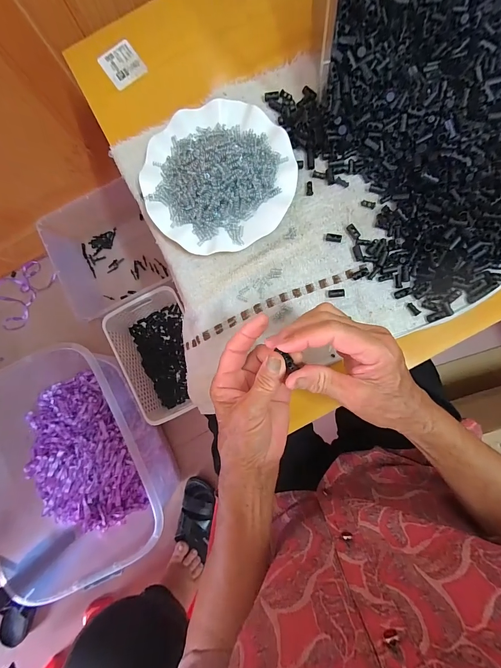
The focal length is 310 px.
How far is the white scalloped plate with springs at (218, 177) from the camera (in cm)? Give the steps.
Endpoints: (139, 177), (297, 177)
Actual size ~ 18.9 cm
Size in the image = 297 - 139 = 158 px
Depth = focal length * actual size / size in the image = 310 * 18.9 / 158 = 37.1 cm
